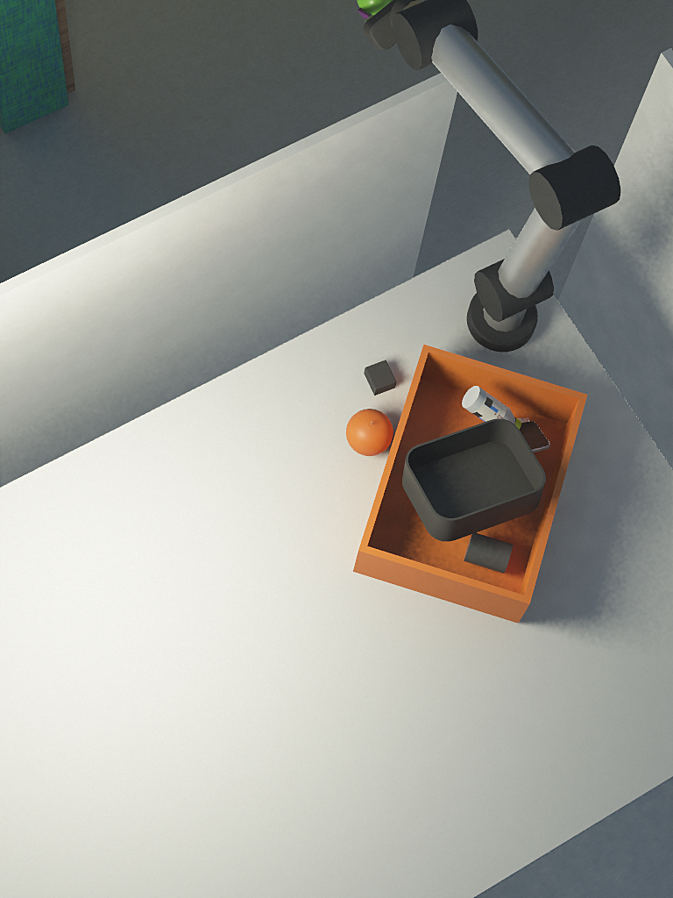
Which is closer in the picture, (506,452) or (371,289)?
(506,452)

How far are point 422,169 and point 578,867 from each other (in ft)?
5.01

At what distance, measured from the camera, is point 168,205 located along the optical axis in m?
3.17

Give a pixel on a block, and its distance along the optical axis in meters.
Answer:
(379, 377), 3.258 meters

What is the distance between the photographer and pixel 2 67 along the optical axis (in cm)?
419.1

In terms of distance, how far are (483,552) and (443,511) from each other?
0.354 ft

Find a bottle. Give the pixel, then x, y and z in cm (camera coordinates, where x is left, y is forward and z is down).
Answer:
(487, 406), at (-26.2, 314.8, -7.4)

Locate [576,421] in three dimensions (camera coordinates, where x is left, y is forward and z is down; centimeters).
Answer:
(-41.7, 315.4, -4.8)

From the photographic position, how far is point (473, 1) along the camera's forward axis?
4.68 metres

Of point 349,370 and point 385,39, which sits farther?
point 349,370

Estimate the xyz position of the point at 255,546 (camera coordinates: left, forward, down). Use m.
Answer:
(0.141, 3.159, 0.170)

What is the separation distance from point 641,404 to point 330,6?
1452mm

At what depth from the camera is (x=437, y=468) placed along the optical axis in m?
3.13

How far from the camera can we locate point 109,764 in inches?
118.36

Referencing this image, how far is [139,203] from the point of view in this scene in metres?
4.40

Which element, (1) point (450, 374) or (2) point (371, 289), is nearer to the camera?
(1) point (450, 374)

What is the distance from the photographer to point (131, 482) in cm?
318.5

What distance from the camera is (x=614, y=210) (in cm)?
354.9

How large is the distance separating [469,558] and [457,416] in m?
0.28
